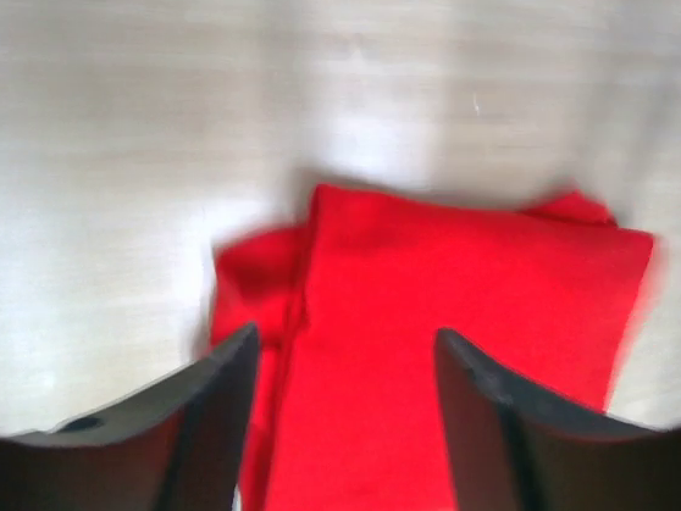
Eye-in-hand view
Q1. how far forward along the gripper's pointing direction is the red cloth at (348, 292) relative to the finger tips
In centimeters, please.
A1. 7.2 centimeters

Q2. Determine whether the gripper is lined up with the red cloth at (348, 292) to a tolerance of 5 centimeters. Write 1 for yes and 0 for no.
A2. 0

